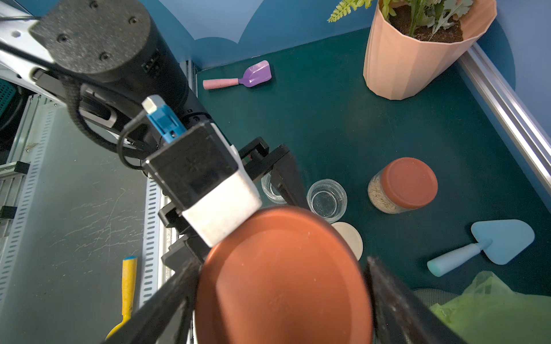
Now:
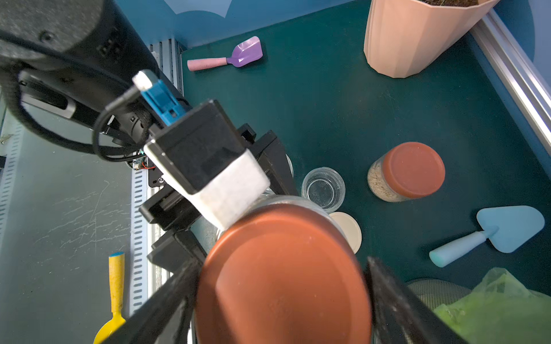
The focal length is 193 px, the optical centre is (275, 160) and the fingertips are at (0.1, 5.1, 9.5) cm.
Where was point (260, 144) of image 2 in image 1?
[272, 157]
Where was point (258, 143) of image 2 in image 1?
[270, 156]
